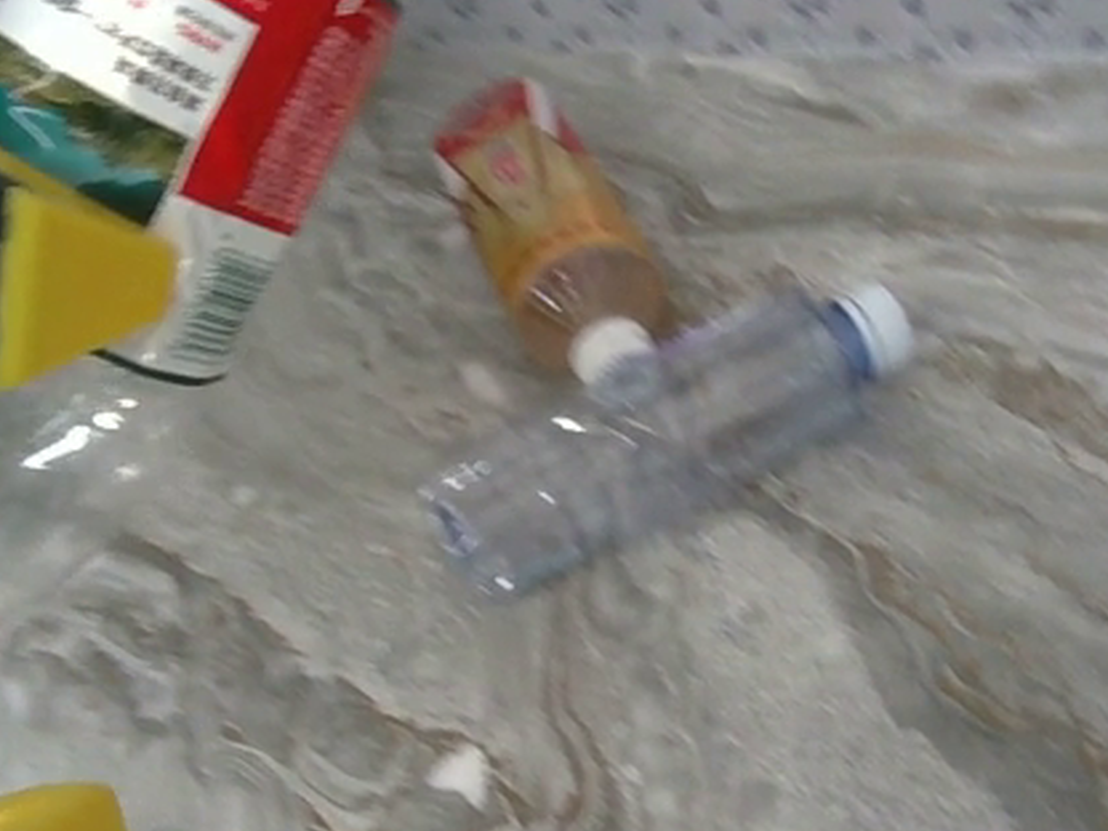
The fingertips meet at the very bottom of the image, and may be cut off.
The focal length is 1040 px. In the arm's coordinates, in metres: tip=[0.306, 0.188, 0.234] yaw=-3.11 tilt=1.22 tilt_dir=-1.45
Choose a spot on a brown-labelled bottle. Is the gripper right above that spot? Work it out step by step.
Brown-labelled bottle: pixel (547, 230)
Spot straight below the gripper: below the image
Error right in the image ~ -0.066 m
Error up in the image ~ 0.302 m
Image right, in the arm's axes = (cos(yaw), sin(yaw)) = (cos(-3.11), sin(-3.11)) = (-1.000, -0.032)
Image up, in the arm's axes = (-sin(yaw), cos(yaw)) = (0.032, -1.000)
Move = error right * image right + error up * image up = -0.066 * (-1.000, -0.032) + 0.302 * (0.032, -1.000) = (0.076, -0.300) m
Target = tip + move = (0.306, 0.188) + (0.076, -0.300) = (0.382, -0.112) m
Distance to move = sqrt(0.076**2 + (-0.300)**2) = 0.309 m
Lined up (within 0.02 m)? 0.309 >= 0.02, so no
